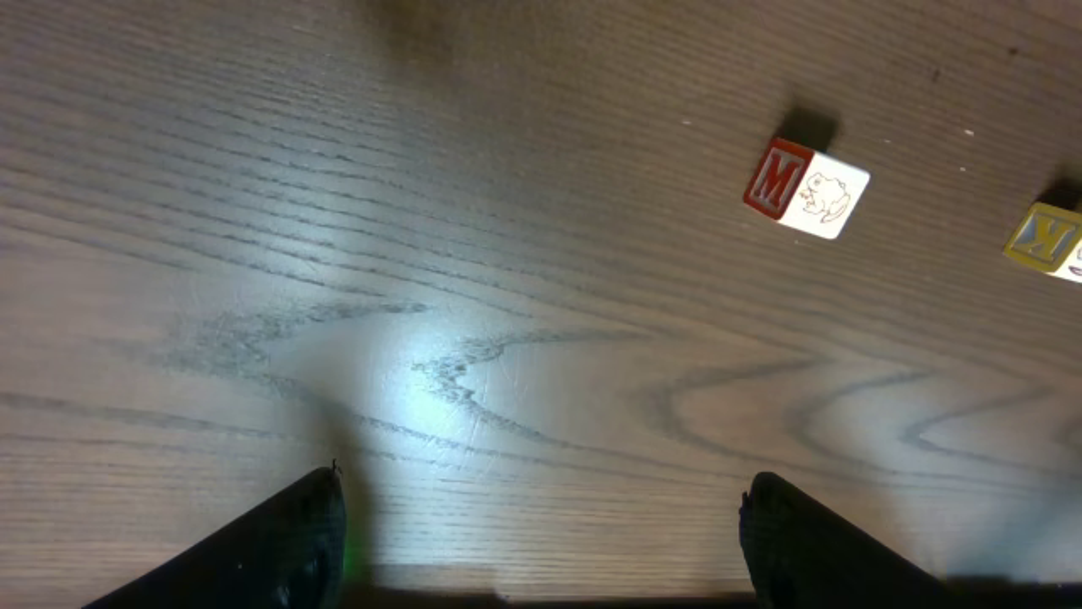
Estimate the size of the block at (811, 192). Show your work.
True span ≈ 4.1 cm
Edge pixels: (757, 169), (852, 210)
Span in the image = √((852 − 757)² + (210 − 169)²) = 103 px
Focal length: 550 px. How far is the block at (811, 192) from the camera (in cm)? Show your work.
Depth = focal length × true span ÷ span in the image = 550 × 4.1 ÷ 103 = 21.9 cm
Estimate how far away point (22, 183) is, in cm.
18.1
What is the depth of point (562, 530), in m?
0.318
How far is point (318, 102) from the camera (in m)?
0.189
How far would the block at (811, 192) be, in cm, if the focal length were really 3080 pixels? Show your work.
Depth = focal length × true span ÷ span in the image = 3080 × 4.1 ÷ 103 = 122.6 cm
